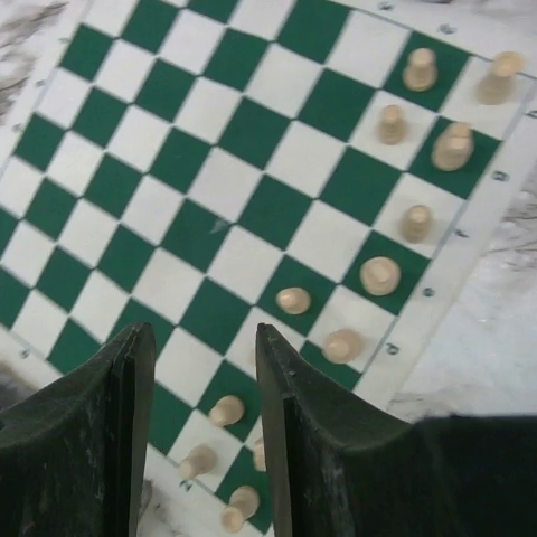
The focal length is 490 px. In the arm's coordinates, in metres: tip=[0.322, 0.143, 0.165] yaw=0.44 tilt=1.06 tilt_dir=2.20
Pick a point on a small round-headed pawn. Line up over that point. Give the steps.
Small round-headed pawn: pixel (421, 73)
Spot straight below the gripper: (292, 338)
Gap right in the image ≈ 0.080 m
Gap up in the image ≈ 0.141 m
Image right, in the arm's axes = (cos(yaw), sin(yaw)) = (cos(0.44), sin(0.44)) = (0.905, 0.426)
Image up, in the arm's axes = (-sin(yaw), cos(yaw)) = (-0.426, 0.905)
Move = gap right · image right + gap up · image up = 0.080 · (0.905, 0.426) + 0.141 · (-0.426, 0.905) = (0.012, 0.162) m
Target = tip + move = (0.322, 0.143) + (0.012, 0.162) = (0.334, 0.305) m
Length of the move = √(0.012² + 0.162²) = 0.162 m
Lined up before the move (within 0.02 m)? 0.162 ≥ 0.02, so no
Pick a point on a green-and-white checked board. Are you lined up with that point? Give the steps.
Green-and-white checked board: pixel (192, 184)
Spot straight below the gripper: (292, 338)
Gap right in the image ≈ -0.061 m
Gap up in the image ≈ 0.101 m
Image right, in the arm's axes = (cos(yaw), sin(yaw)) = (cos(0.44), sin(0.44)) = (0.905, 0.426)
Image up, in the arm's axes = (-sin(yaw), cos(yaw)) = (-0.426, 0.905)
Move = gap right · image right + gap up · image up = -0.061 · (0.905, 0.426) + 0.101 · (-0.426, 0.905) = (-0.098, 0.065) m
Target = tip + move = (0.322, 0.143) + (-0.098, 0.065) = (0.224, 0.208) m
Length of the move = √((-0.098)² + 0.065²) = 0.118 m
Lined up (within 0.02 m)? 0.118 ≥ 0.02, so no
